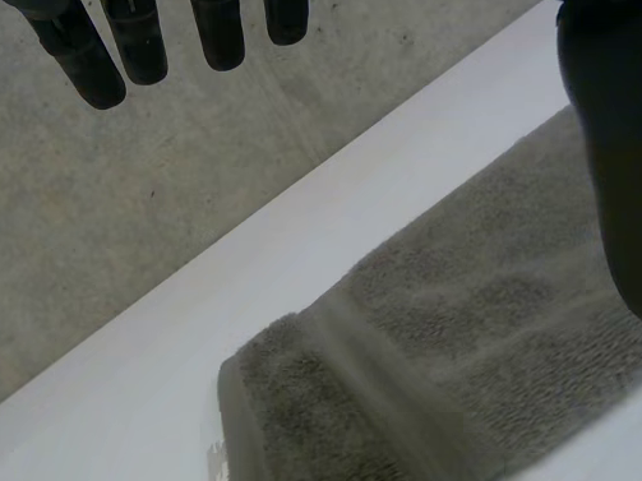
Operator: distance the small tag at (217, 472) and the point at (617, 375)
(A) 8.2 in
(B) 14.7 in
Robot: A
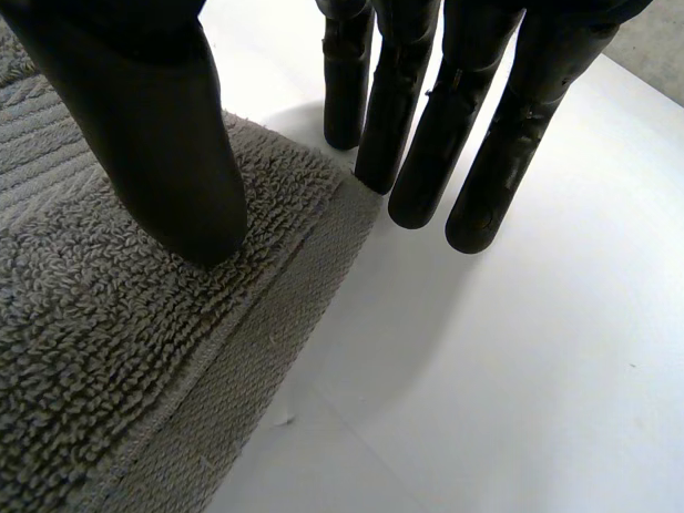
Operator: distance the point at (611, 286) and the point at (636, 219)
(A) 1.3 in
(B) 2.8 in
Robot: B
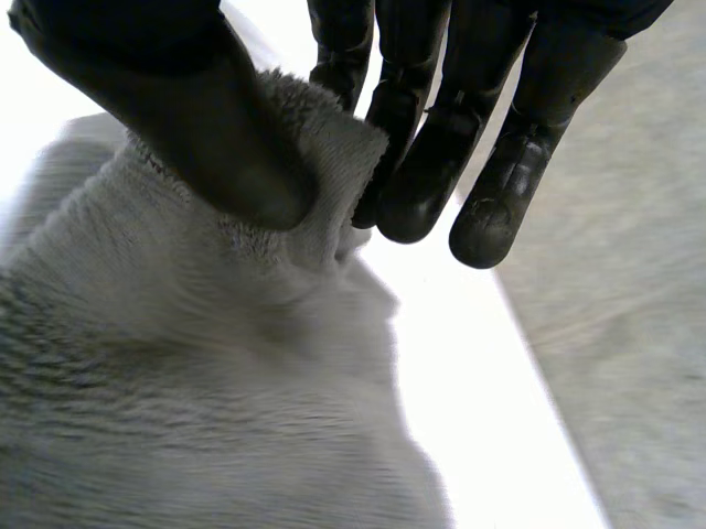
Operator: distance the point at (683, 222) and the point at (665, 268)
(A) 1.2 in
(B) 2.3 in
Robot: B
